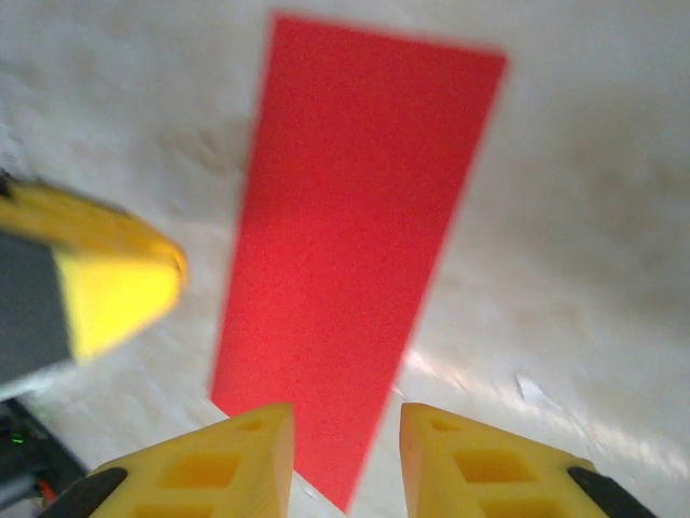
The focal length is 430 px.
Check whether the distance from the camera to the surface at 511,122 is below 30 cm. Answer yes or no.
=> Yes
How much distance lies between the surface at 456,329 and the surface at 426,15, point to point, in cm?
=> 10.4 cm
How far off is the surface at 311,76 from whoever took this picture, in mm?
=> 165 mm
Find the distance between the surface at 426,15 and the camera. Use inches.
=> 5.4 in
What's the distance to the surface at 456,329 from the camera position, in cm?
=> 14.8 cm
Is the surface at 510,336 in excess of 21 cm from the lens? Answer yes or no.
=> No
